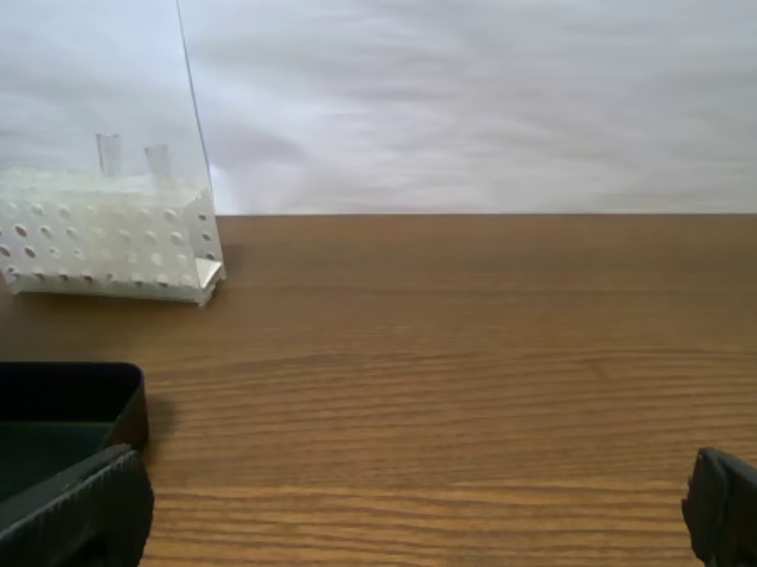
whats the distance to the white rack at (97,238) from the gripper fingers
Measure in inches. 17.4
